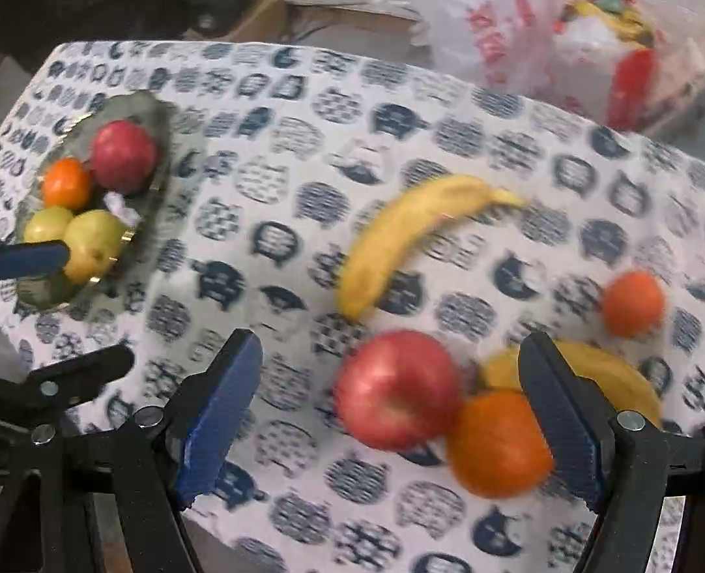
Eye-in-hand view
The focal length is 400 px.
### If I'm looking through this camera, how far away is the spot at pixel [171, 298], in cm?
~28.9cm.

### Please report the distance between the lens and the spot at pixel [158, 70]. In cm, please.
~39.5cm.

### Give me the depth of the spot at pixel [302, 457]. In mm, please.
~257mm.

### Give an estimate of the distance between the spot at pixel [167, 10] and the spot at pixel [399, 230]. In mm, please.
~911mm.

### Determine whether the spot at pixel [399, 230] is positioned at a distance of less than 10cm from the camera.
No.

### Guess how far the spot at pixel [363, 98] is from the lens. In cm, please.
~31.7cm.

